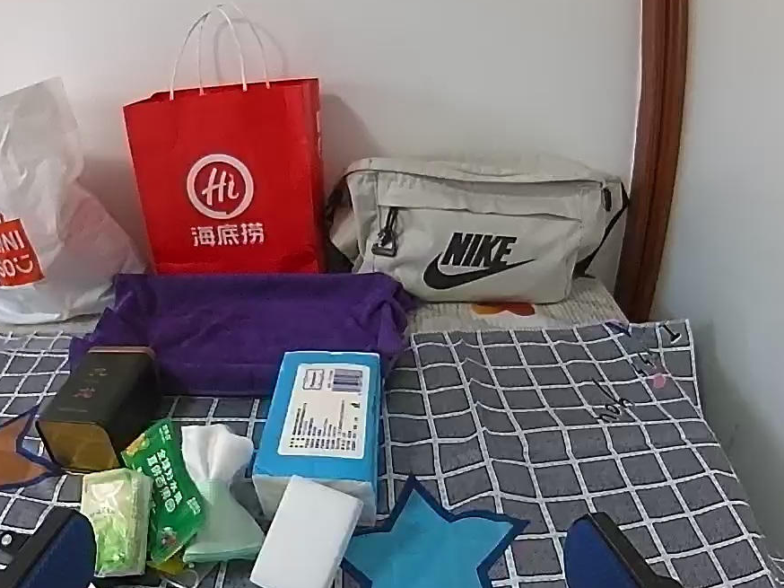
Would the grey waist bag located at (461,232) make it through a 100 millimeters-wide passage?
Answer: Nope.
